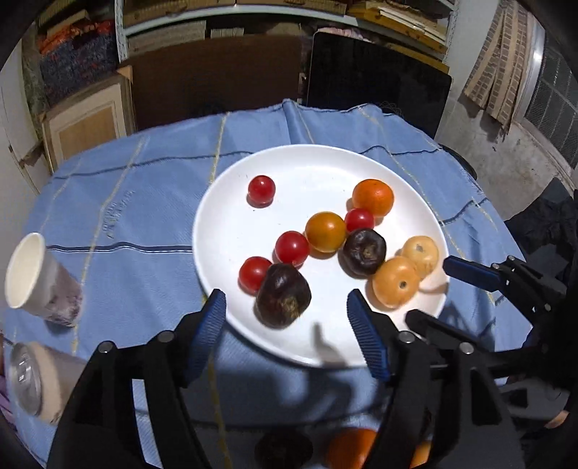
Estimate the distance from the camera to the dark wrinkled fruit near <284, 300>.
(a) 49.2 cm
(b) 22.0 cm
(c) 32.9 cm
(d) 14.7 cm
(d) 14.7 cm
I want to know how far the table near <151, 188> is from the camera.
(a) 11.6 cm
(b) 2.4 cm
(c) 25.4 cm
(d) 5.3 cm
(c) 25.4 cm
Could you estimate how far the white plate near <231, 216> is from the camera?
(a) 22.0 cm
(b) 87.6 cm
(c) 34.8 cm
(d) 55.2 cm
(a) 22.0 cm
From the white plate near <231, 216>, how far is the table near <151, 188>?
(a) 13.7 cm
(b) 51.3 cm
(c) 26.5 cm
(a) 13.7 cm
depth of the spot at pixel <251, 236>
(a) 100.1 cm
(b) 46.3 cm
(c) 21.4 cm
(c) 21.4 cm
